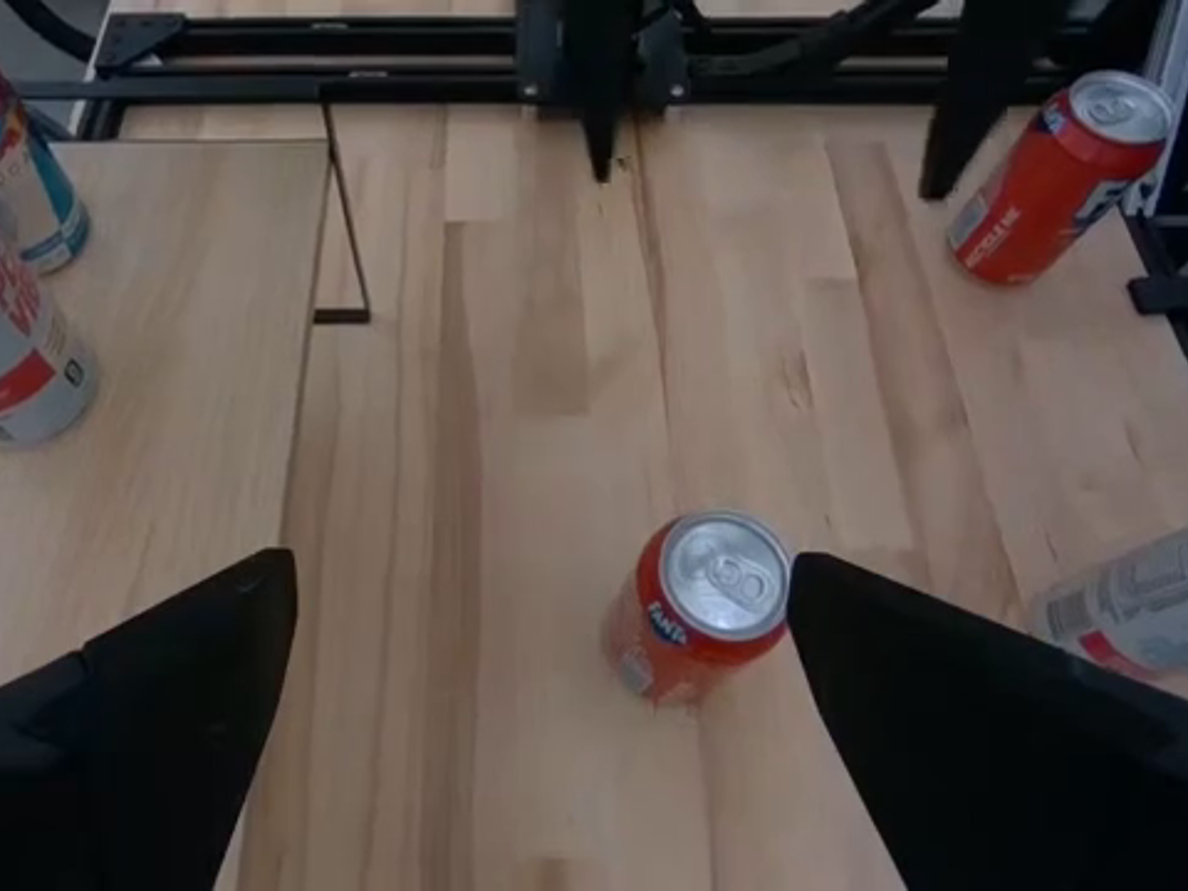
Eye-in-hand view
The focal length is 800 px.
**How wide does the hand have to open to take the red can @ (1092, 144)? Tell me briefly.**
Measured across, the red can @ (1092, 144) comes to 2.6 inches.

